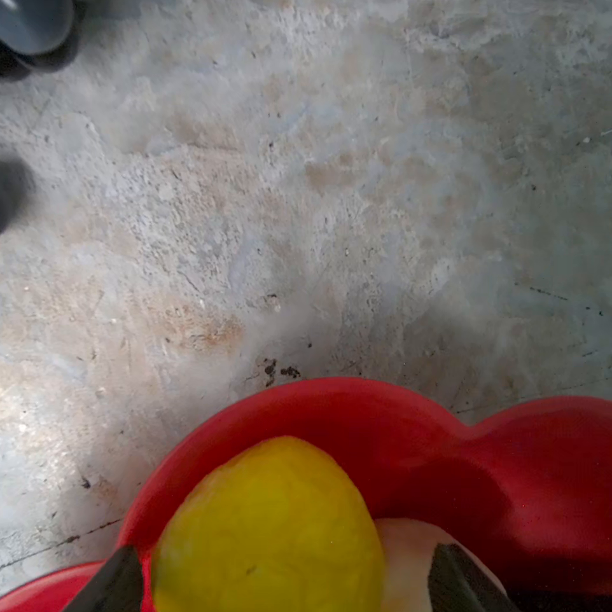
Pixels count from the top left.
Facing the same way as the lens, would the fruit bowl at [562, 487] be off to your right or left? right
Viewed in portrait after an anticlockwise quarter-turn, does the fruit bowl at [562, 487] lie toward the top or bottom? top
